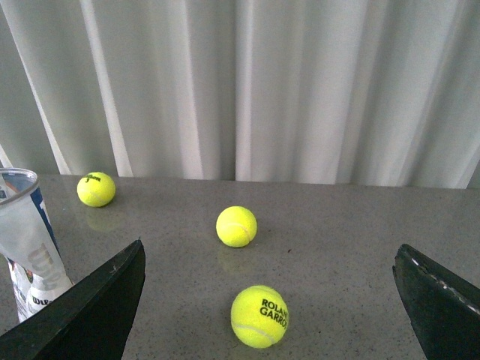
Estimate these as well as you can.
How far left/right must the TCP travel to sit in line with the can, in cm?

left 18.9 cm

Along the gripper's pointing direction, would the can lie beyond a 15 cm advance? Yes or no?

no

